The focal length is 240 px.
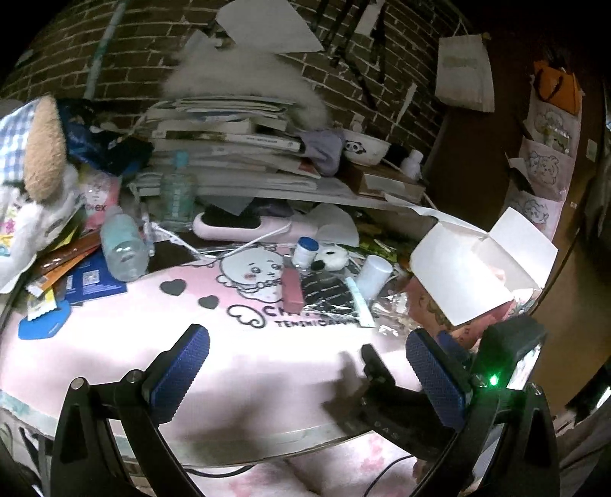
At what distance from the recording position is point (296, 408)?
0.16 metres

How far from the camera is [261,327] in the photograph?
0.22 metres

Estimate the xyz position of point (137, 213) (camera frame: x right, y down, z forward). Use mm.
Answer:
(-239, -68, 269)

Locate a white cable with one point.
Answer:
[265,236]

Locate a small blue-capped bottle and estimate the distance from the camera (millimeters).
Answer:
(305, 250), 312 millimeters

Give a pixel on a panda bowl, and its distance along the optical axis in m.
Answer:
(364, 147), 0.401 m

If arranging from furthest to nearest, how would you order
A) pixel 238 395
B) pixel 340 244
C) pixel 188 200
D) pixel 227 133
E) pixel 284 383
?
pixel 340 244 → pixel 227 133 → pixel 188 200 → pixel 284 383 → pixel 238 395

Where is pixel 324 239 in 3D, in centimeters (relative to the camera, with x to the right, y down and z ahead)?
(3.5, -3.8, 41.6)

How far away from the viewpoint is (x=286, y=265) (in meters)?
0.32

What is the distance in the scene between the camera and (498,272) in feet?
0.78

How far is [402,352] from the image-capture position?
24.8 cm

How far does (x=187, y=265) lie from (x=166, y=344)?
0.362ft

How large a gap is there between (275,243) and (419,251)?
0.684 ft

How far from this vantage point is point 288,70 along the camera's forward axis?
1.303 ft

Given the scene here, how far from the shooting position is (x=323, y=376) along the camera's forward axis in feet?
0.64

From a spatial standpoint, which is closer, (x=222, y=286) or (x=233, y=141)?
(x=222, y=286)

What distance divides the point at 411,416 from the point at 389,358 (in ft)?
0.35

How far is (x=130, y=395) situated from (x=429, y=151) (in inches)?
40.86

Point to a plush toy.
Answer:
(42, 153)

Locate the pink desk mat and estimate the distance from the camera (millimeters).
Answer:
(114, 344), 137 millimeters

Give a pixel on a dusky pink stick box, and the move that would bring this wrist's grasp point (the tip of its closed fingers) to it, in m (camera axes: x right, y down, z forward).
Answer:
(292, 289), offset (-0.014, -0.004, 0.124)

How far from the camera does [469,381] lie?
61 mm

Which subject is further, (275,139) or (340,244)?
(340,244)
